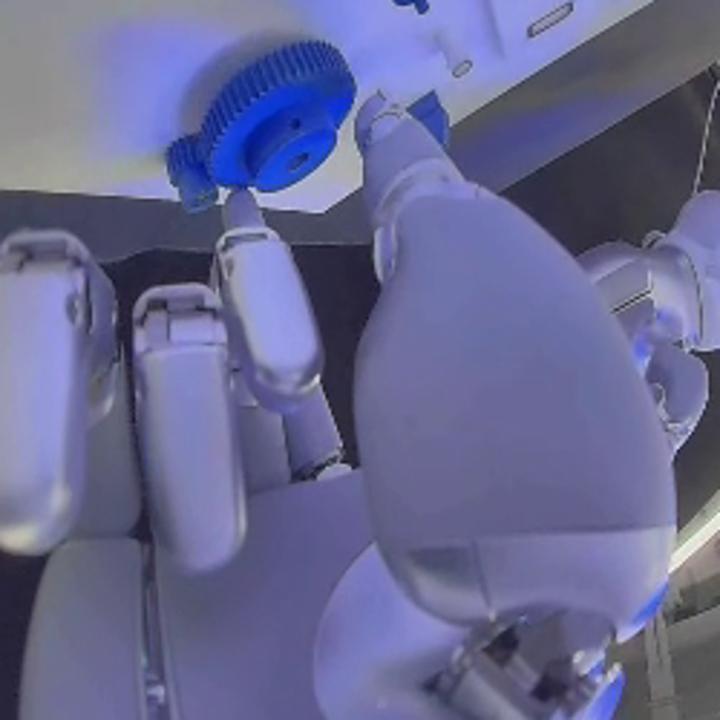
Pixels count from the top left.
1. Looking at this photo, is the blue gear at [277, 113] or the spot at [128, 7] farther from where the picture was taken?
blue gear at [277, 113]
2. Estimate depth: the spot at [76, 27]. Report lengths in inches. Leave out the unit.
2.5
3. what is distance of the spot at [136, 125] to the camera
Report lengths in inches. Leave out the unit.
4.4
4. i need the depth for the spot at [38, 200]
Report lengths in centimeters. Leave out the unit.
12.0
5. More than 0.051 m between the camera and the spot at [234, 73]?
Yes.
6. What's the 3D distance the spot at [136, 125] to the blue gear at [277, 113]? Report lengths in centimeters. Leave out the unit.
5.2
